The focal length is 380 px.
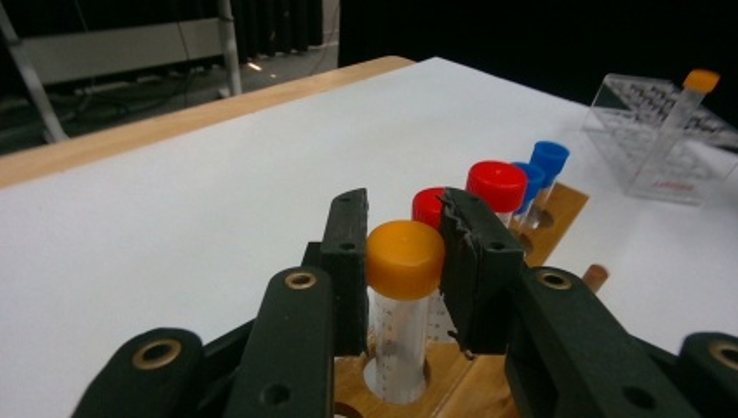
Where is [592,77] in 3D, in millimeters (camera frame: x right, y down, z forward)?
(626, -370, 1049)

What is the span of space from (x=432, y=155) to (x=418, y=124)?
77 mm

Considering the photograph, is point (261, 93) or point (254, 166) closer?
point (254, 166)

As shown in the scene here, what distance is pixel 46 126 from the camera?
4.468ft

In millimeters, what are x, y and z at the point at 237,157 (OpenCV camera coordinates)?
(-131, -52, 377)

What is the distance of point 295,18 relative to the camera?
7.955 feet

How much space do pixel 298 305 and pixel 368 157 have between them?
0.345m

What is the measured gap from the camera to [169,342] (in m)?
0.058

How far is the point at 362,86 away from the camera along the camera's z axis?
22.05 inches

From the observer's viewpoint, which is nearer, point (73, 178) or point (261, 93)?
point (73, 178)

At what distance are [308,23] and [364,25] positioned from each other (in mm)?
1190

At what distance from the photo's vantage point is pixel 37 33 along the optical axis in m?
1.528

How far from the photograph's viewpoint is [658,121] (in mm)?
374

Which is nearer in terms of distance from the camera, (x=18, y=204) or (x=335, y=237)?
(x=335, y=237)

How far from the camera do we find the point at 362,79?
0.633 metres

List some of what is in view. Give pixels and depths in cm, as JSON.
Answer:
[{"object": "wooden rack", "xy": [559, 216], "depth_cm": 20.2}, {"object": "tube", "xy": [397, 349], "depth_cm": 9.7}]

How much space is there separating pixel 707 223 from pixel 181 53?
5.987 ft

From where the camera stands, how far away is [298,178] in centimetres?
35.8
